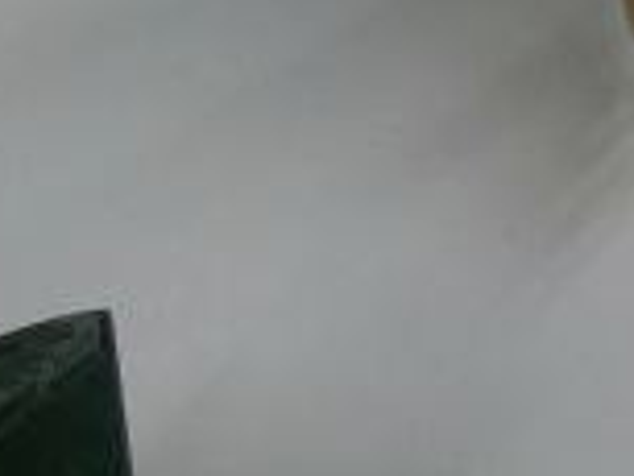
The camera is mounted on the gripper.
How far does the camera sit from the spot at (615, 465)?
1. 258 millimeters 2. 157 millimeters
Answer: 2
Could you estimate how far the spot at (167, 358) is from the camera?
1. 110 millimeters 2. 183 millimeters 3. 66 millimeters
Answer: 2
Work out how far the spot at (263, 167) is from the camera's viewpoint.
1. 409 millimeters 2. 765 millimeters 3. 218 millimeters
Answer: 3
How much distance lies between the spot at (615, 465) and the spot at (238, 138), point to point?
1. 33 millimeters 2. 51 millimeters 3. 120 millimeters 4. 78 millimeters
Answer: 3
